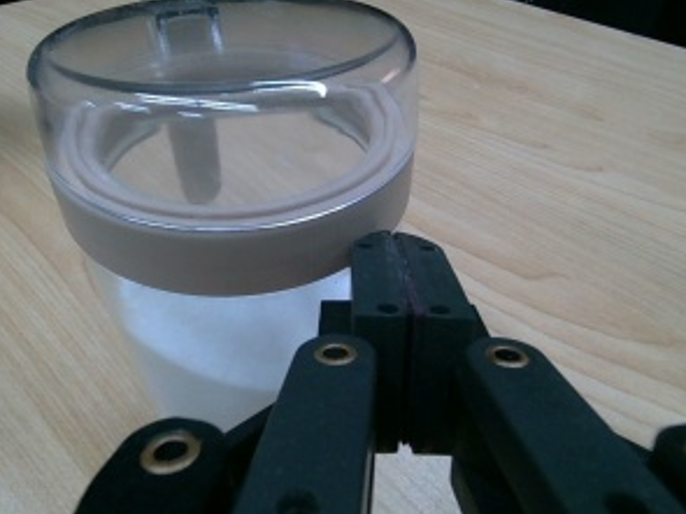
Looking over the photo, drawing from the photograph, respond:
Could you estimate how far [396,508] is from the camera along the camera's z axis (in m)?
0.141

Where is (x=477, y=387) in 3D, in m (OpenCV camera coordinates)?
(0.018, 0.017, 0.067)

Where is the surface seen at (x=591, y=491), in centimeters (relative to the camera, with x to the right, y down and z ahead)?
(2.4, 2.2, 4.8)

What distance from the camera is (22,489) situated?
141mm

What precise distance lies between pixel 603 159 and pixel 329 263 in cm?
22.7

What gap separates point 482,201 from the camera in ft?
0.812

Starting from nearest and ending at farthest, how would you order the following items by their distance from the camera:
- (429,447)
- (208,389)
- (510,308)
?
(429,447)
(208,389)
(510,308)

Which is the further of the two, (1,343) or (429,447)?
(1,343)

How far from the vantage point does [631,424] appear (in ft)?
0.534

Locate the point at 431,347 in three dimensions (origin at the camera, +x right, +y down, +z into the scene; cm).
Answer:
(1.4, 1.4, 7.8)

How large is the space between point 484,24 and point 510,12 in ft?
0.152

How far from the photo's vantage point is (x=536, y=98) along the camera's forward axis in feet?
1.086

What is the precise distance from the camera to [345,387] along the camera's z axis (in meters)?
0.065

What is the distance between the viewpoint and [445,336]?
78 mm

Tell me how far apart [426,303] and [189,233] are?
48mm

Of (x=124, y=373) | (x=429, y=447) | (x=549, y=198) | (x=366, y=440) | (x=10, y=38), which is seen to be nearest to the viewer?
(x=366, y=440)

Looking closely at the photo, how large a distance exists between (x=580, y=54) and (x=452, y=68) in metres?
0.113

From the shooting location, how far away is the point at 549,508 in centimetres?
4.8

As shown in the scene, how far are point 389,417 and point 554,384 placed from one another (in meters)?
0.027

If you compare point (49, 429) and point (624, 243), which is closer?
point (49, 429)

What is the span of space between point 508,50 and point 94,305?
346 mm

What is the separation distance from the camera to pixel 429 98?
323 mm

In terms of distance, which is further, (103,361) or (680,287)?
(680,287)
